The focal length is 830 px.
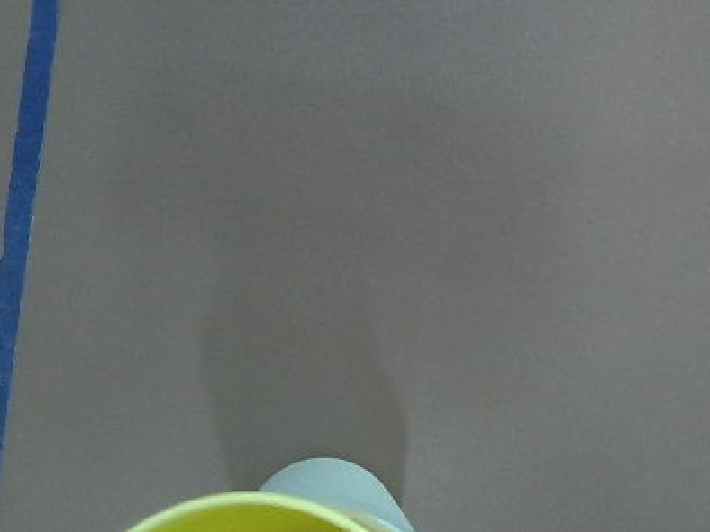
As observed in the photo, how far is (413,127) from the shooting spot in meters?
0.309

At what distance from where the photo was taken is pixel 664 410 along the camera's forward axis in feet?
1.045

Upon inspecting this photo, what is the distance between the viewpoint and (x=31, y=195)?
12.01 inches

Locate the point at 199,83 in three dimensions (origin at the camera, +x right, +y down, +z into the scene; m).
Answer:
(-0.057, -0.067, 0.305)

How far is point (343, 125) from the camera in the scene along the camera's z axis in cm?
30.8

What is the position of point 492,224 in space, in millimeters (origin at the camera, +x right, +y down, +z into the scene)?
(52, -16, 312)

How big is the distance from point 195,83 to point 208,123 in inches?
0.59

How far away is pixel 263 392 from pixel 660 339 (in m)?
0.152

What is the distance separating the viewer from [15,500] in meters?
0.311

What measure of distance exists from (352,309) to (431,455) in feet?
0.207

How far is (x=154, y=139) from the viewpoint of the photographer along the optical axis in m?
0.305

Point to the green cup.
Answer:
(337, 489)

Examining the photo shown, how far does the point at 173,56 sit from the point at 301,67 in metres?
0.047

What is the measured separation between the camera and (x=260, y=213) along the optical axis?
0.308 metres

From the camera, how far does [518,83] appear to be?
0.309 meters
